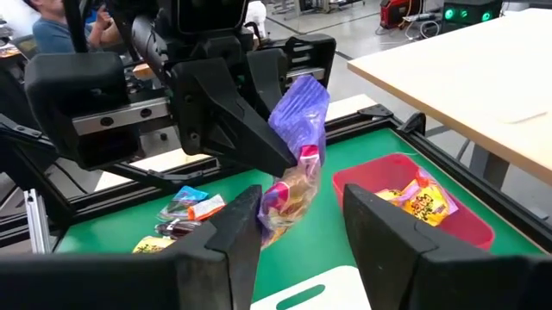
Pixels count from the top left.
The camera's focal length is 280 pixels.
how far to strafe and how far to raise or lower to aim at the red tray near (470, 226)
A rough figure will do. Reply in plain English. Approximately 227 mm right and 144 mm down.
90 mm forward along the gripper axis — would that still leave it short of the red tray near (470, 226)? yep
